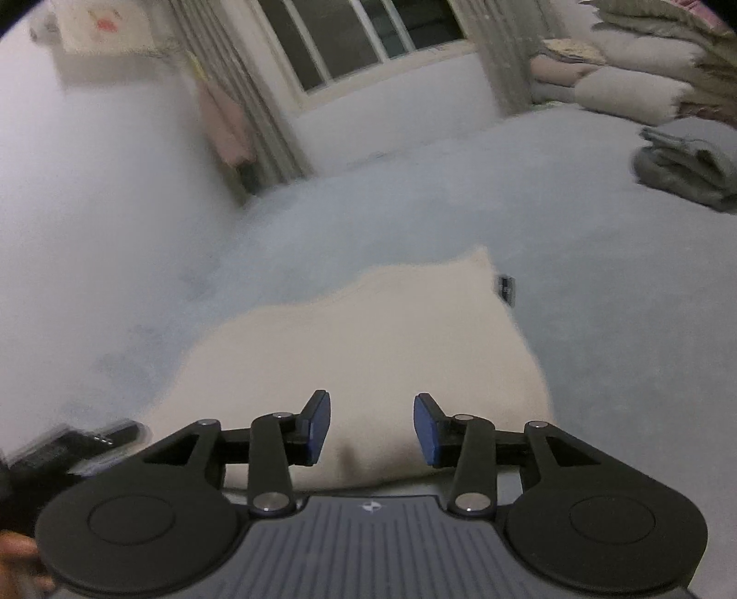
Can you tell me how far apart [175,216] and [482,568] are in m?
2.118

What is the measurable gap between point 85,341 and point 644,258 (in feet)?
5.299

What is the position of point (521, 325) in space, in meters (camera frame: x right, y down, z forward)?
(0.108, 0.004, 0.231)

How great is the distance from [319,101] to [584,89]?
1868 millimetres

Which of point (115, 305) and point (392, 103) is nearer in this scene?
point (115, 305)

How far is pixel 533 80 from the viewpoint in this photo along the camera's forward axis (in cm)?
159.9

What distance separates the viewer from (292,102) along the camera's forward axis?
6.724ft

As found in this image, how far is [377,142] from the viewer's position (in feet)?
7.152

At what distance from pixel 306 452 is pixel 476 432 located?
0.159 ft

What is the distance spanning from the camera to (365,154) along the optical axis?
223.5 cm

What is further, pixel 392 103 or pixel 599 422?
pixel 392 103

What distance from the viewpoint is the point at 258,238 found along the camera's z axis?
0.849m

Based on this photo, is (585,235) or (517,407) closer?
(517,407)

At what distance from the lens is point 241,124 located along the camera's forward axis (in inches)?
73.85

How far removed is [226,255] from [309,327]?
66.5cm

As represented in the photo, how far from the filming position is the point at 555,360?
0.194 m

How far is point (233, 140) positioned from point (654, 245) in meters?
2.276

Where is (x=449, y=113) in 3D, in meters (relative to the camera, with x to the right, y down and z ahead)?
(0.534, -1.430, 2.006)

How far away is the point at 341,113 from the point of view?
6.829ft

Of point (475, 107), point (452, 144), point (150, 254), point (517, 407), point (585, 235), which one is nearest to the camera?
point (517, 407)

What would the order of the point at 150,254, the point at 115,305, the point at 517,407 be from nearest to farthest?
the point at 517,407 → the point at 115,305 → the point at 150,254

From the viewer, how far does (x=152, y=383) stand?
40.7cm

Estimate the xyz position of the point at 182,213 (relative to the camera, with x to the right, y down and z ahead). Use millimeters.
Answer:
(-1135, -639, 1743)
